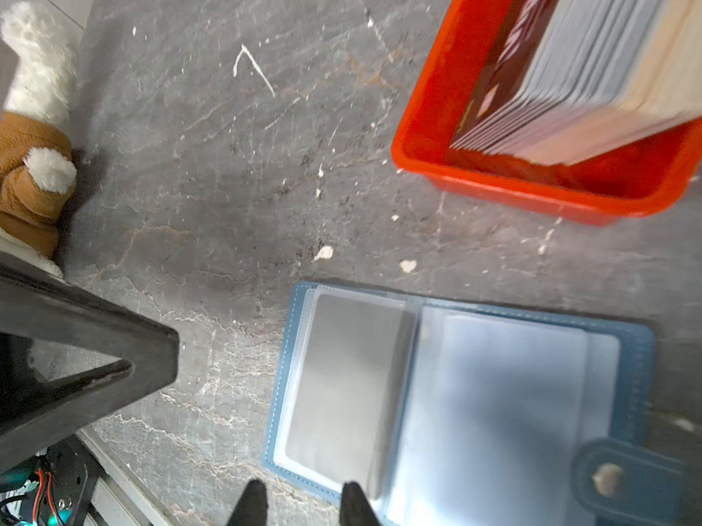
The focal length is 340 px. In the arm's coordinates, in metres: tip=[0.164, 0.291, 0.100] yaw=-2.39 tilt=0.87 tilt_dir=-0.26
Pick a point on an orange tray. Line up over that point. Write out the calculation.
Orange tray: pixel (631, 181)
Spot straight below the gripper: (393, 452)
Error right in the picture ≈ 0.103 m
Error up in the picture ≈ 0.103 m
Picture right, in the arm's axes = (cos(yaw), sin(yaw)) = (cos(-2.39), sin(-2.39)) = (-0.731, -0.683)
Picture up, in the arm's axes = (-sin(yaw), cos(yaw)) = (0.683, -0.731)
Move = error right · picture right + error up · picture up = 0.103 · (-0.731, -0.683) + 0.103 · (0.683, -0.731) = (-0.005, -0.146) m
Target = tip + move = (0.164, 0.291) + (-0.005, -0.146) = (0.159, 0.145) m
Distance to move = √((-0.005)² + (-0.146)²) = 0.146 m
Lined up before moving (within 0.02 m)? 0.146 ≥ 0.02, so no
